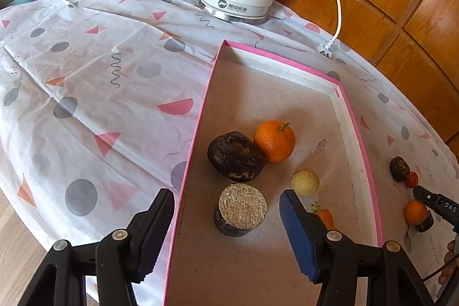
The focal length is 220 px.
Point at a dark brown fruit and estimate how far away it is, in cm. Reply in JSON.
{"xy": [232, 153], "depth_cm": 16.0}
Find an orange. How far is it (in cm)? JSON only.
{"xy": [275, 139], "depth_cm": 17.9}
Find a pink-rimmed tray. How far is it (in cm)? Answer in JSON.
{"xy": [246, 282], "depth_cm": 13.3}
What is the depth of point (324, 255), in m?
0.065
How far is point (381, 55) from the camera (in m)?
0.400
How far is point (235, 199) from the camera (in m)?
0.146
